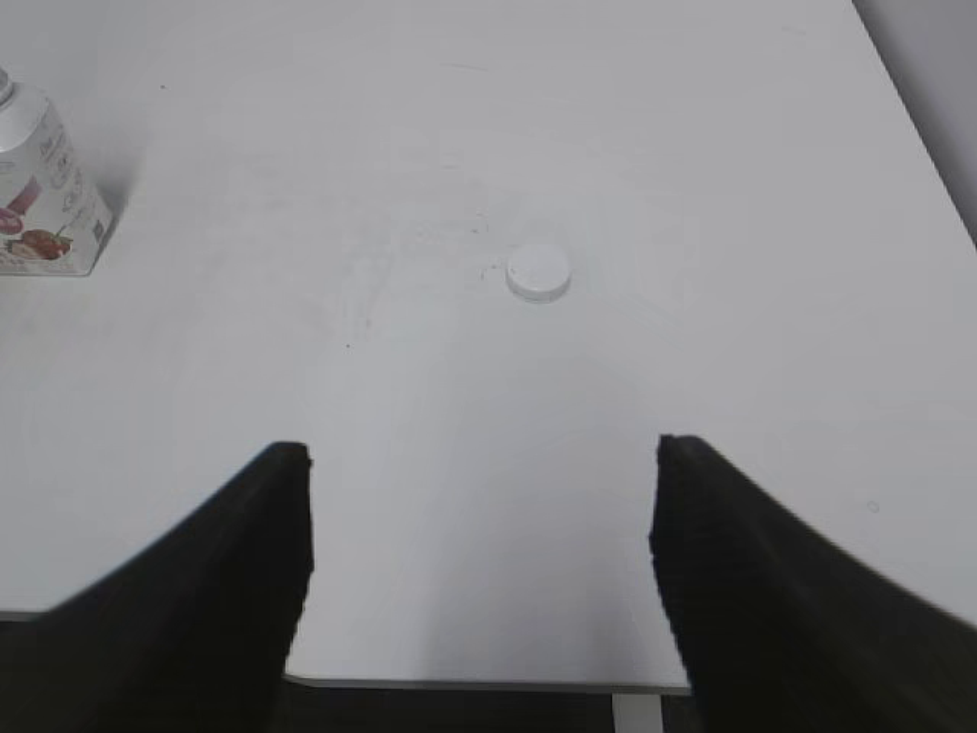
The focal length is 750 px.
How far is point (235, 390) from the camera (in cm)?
39.9
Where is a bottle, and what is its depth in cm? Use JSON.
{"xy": [55, 217], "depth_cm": 41.4}
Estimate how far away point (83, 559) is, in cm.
34.4
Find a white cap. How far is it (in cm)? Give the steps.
Position in the image: (538, 271)
Edge pixels: (507, 271), (570, 271)
Apparent span = 570 - 507 = 63 px
Real span: about 3.7 cm
Depth = focal length * real span / apparent span = 750 * 3.7 / 63 = 44.0 cm
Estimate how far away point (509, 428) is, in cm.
38.9
